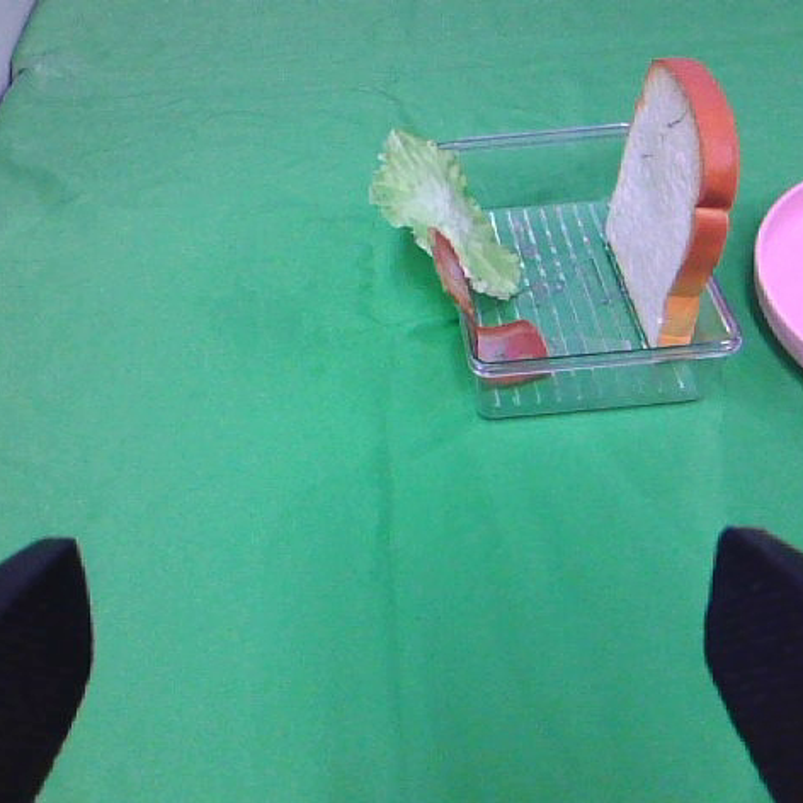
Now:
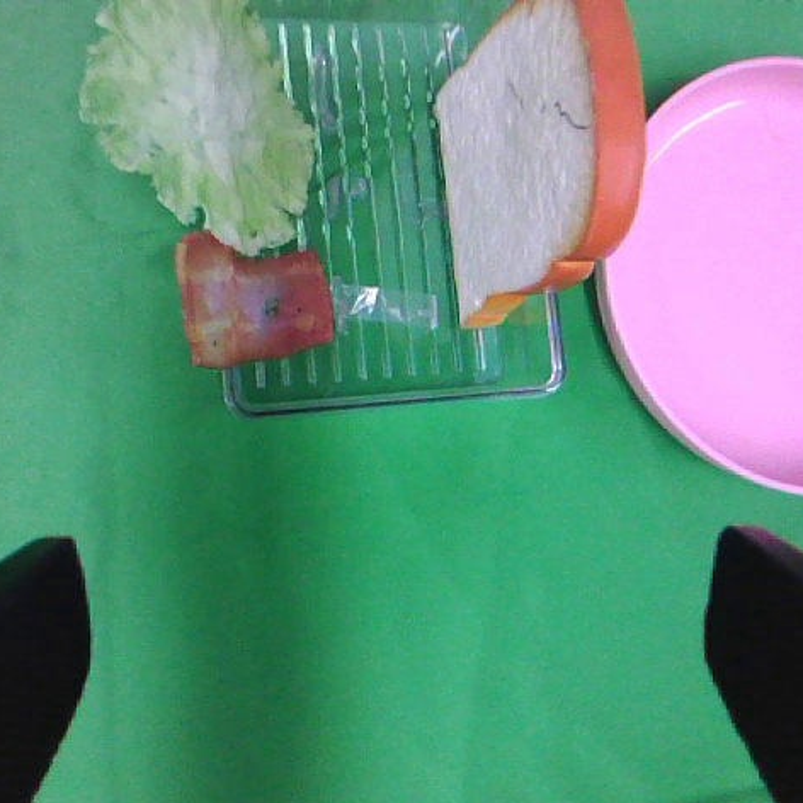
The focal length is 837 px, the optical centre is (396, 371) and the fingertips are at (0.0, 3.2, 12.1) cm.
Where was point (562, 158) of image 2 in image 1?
[678, 148]
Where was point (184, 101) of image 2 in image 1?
[429, 203]
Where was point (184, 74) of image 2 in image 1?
[429, 192]
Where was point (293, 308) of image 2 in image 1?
[516, 352]
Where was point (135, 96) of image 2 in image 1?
[400, 196]
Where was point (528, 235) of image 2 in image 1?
[674, 221]
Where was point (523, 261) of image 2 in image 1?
[677, 242]
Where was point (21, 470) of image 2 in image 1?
[326, 462]
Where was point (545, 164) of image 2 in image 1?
[671, 165]
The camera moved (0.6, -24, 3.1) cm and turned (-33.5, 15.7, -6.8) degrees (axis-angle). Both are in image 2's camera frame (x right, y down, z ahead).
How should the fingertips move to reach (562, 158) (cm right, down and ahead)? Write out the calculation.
Match in image 1: (678, 148)
Lens distortion: small
With the camera's turn undone = (678, 148) rotated by (33.5, -15.7, 6.8) degrees = (563, -481)
Shift in y = -481 - 158 = -639 px
Pixels from centre = -481 - 371 = -852 px
Depth = (focal length · move down - pixels from centre · move ahead) / shift = (837 · (-24) - (-852) · 3.1) / (-639) = (-20088 - (-2641.2)) / (-639) = -17446.8 / (-639) = 27.3 cm
Right of the camera = (x - centre x) · depth / focal length = (562 - 396) · 27.3 / 837 = 5.4 cm
Down from the camera = (y - centre y) · depth / focal length = (158 - 371) · 27.3 / 837 = -6.9 cm
From the fingertips = (right, down, depth) - fingertips = (5.4, -6.9, 27.3) - (0.0, 3.2, 12.1) = (5.4, -10.1, 15.2) cm
Would closing now pinch that exact spot? no
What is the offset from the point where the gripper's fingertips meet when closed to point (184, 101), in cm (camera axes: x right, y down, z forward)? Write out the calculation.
Match in image 1: (429, 203)
Lens distortion: small
With the camera's turn undone = (429, 203) rotated by (33.5, -15.7, 6.8) degrees = (223, -490)
Shift in y = -490 - 101 = -591 px
Pixels from centre = -490 - 371 = -861 px
Depth = (focal length · move down - pixels from centre · move ahead) / shift = (837 · (-24) - (-861) · 3.1) / (-591) = (-20088 - (-2669.1)) / (-591) = -17418.9 / (-591) = 29.5 cm
Right of the camera = (x - centre x) · depth / focal length = (184 - 396) · 29.5 / 837 = -7.5 cm
Down from the camera = (y - centre y) · depth / focal length = (101 - 371) · 29.5 / 837 = -9.5 cm
From the fingertips = (right, down, depth) - fingertips = (-7.5, -9.5, 29.5) - (0.0, 3.2, 12.1) = (-7.5, -12.7, 17.4) cm
Would closing now pinch that exact spot? no
